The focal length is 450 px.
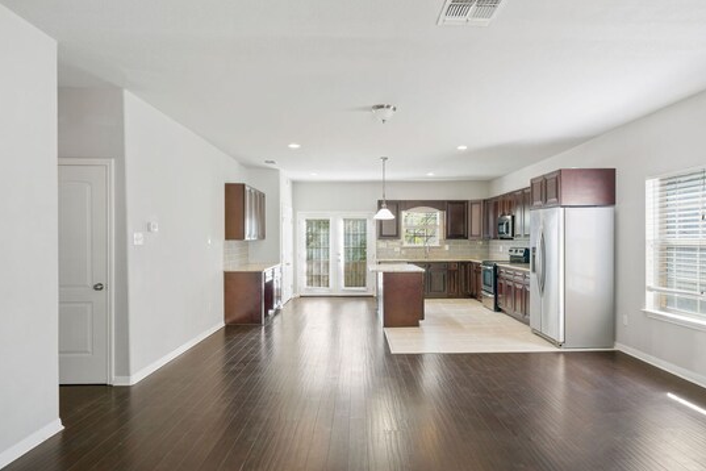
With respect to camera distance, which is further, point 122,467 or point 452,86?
point 452,86

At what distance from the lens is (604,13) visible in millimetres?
2706

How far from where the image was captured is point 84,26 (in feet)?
9.87

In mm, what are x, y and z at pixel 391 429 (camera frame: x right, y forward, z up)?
(280, 3235, -1407)

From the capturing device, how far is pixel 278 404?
3.78m

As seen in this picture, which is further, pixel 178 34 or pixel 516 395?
pixel 516 395

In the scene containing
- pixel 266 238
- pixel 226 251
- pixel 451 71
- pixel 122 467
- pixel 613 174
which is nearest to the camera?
pixel 122 467

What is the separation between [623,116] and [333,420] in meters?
4.46

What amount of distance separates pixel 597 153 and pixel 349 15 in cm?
458

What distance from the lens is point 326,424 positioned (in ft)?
11.0

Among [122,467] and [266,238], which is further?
[266,238]

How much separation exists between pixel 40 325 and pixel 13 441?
0.72m

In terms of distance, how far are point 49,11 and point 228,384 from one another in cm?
324

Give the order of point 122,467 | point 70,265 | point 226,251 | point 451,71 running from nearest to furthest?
point 122,467 → point 451,71 → point 70,265 → point 226,251

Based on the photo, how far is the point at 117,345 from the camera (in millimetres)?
4330

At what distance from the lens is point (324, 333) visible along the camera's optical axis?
6.57m

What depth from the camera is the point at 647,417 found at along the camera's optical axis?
338 centimetres

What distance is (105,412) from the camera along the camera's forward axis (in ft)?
12.1

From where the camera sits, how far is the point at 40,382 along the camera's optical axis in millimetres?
3134

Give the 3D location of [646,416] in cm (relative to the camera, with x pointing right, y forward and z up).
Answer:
(230, 341, -142)

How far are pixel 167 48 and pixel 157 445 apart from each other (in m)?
2.78

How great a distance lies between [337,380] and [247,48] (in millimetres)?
3034

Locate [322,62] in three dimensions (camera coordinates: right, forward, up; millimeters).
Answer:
(-230, 3490, 1343)
